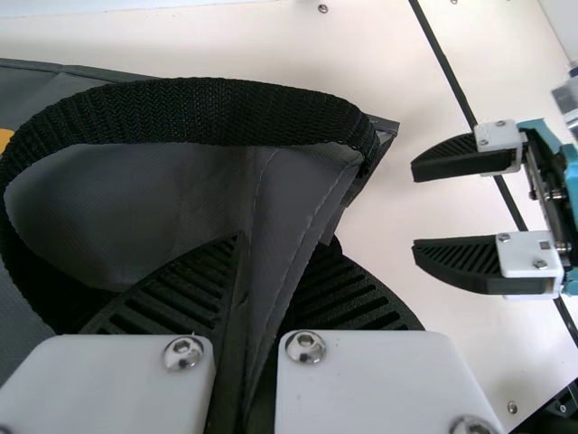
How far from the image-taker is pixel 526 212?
500 mm

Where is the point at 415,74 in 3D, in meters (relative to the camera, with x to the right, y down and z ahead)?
(0.179, -0.192, 0.493)

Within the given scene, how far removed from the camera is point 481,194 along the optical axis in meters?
0.480

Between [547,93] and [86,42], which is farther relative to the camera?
[547,93]

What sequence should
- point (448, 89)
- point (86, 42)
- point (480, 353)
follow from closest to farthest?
point (86, 42)
point (480, 353)
point (448, 89)

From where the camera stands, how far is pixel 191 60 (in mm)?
388

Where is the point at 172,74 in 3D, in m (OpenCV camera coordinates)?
(-0.126, -0.147, 0.377)

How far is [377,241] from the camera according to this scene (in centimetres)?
41.0

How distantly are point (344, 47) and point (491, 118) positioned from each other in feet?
0.821

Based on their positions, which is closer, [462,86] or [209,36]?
[209,36]

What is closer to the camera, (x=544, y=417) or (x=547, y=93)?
(x=544, y=417)

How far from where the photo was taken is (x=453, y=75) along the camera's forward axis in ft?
1.702

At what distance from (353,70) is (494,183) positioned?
0.253 metres

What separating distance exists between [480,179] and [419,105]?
0.439 feet

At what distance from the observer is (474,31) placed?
1.834ft

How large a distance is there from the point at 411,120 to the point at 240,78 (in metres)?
0.231

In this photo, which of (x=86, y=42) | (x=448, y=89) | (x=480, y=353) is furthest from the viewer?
(x=448, y=89)

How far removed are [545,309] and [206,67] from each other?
532 millimetres

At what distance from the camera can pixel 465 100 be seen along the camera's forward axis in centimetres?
51.3

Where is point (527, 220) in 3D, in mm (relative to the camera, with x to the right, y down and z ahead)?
(340, 12, 497)

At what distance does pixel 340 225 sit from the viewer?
1.312 ft

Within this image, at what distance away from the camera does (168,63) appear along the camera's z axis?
37.8 cm

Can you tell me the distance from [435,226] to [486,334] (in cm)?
14.4
